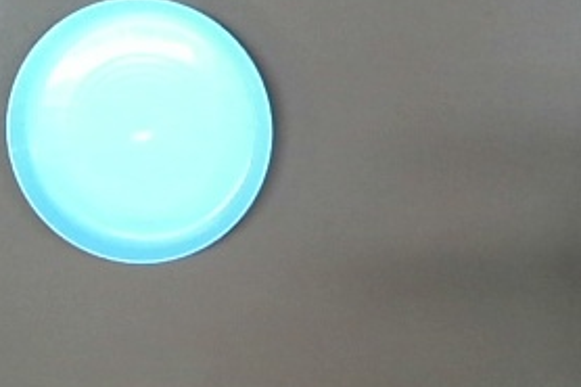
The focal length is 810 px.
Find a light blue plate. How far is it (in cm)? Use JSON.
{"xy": [138, 111], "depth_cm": 57.7}
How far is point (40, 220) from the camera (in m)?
0.593
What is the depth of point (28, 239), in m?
0.594
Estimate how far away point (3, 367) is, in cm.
60.6
